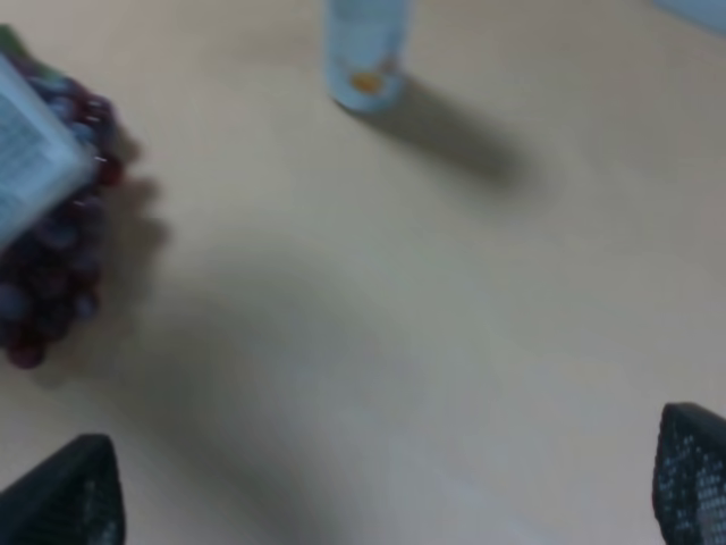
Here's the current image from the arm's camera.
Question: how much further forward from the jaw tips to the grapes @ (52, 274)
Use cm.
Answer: 22.0

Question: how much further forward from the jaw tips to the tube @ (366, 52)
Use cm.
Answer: 31.8

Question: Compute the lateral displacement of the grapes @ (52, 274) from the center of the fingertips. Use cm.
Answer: 14.9 to the left

